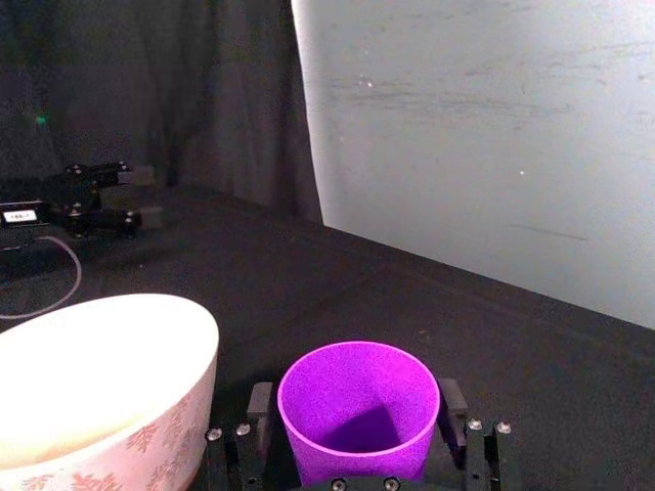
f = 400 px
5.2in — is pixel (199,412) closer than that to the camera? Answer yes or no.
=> no
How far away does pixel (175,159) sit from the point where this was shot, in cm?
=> 87.1cm, roughly.
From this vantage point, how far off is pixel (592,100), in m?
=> Somewhere near 0.547m.
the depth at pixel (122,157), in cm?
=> 80.1cm or so.
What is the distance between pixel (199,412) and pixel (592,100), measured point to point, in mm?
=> It comes to 619mm.
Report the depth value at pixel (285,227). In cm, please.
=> About 58.3cm.
